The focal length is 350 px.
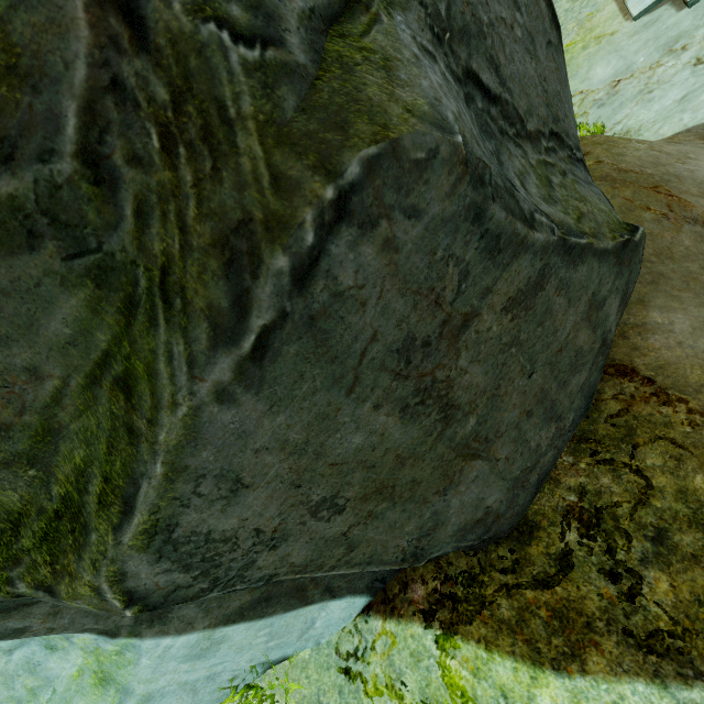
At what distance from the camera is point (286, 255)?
0.77 meters

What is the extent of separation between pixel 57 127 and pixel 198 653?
7.72ft

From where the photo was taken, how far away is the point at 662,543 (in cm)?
190

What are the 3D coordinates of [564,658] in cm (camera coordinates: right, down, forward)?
(110, 159, 182)

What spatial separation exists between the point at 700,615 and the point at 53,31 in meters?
3.22

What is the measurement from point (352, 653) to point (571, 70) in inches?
436

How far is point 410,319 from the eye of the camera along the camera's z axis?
106 centimetres

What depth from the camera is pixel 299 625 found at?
2105 mm

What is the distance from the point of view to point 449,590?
2.08 m

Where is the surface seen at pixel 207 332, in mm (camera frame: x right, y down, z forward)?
(-343, -46, 834)

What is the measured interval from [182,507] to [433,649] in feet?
5.98

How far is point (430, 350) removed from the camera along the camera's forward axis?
117 centimetres

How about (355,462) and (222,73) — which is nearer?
(222,73)

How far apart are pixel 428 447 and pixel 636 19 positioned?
1047cm

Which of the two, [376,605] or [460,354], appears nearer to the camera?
[460,354]

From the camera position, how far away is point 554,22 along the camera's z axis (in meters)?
2.21

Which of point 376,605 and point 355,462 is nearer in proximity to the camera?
point 355,462

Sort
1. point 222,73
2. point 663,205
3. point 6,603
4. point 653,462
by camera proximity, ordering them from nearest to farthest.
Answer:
point 222,73 < point 6,603 < point 653,462 < point 663,205

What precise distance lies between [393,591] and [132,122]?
8.59ft

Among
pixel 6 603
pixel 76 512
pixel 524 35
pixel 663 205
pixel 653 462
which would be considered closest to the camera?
pixel 76 512

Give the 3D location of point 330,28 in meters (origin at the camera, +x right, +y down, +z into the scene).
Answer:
(-0.06, -0.87, 0.95)

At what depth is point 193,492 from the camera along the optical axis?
1.00m

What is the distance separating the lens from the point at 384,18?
1.04 meters
